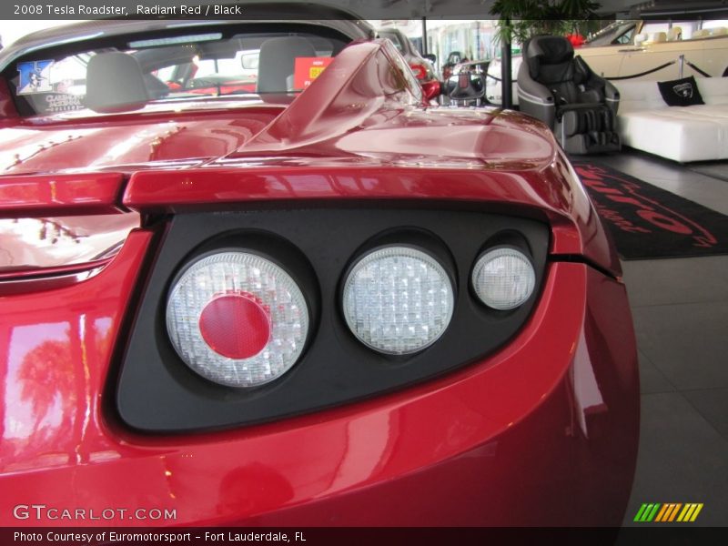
> What's the round tail light at (x=237, y=319)'s width, in centimetres? No need to be exact.
12
> Let's figure out how wide the red reflector lens at (x=235, y=326) is. Answer in centimetres. No need to be exact.
6
> Compute the norm of the vector from the red reflector lens at (x=235, y=326) to the taillight cluster at (x=373, y=298). Answer in centimetres. No need to be exact.
13
